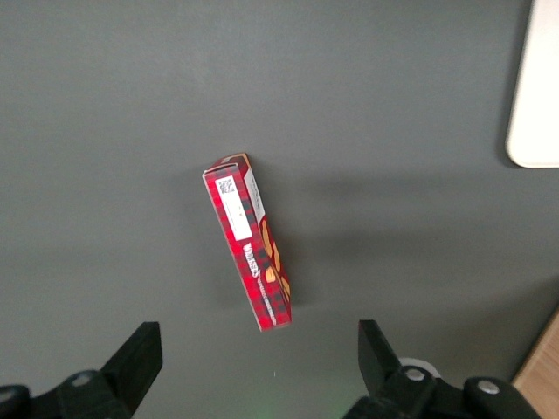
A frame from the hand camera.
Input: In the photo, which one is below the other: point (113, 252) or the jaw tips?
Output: the jaw tips
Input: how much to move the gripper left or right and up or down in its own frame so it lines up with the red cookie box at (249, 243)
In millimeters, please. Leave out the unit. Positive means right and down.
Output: [-25, 23]
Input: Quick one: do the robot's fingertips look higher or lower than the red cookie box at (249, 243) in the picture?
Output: lower
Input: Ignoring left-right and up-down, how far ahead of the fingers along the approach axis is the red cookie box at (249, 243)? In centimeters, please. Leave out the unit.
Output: 23.8
